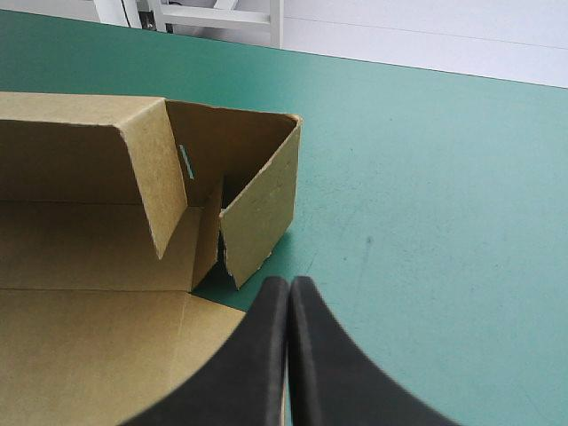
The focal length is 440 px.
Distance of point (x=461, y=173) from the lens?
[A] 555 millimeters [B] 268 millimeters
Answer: [A]
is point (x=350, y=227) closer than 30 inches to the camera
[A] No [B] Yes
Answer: [B]
